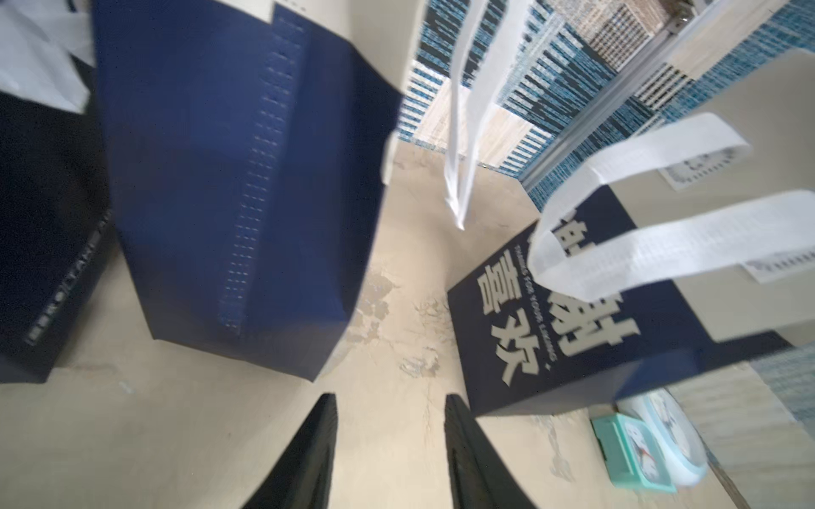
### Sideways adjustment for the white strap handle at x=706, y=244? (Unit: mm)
131 mm to the right.

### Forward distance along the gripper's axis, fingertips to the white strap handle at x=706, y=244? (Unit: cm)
4.5 cm.

